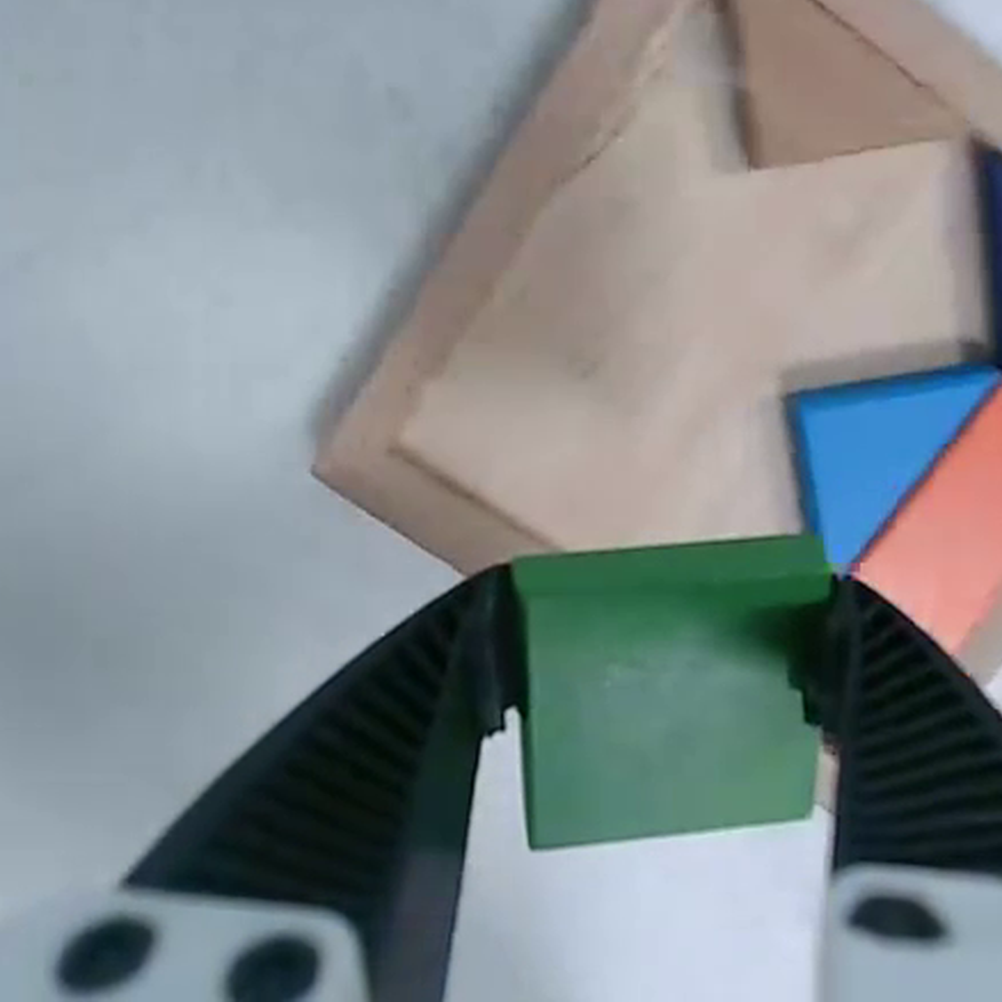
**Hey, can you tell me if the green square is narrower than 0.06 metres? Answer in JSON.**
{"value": true}

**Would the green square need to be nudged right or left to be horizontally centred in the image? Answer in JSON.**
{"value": "left"}

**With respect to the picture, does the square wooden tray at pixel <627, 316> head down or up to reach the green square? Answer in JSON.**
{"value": "down"}

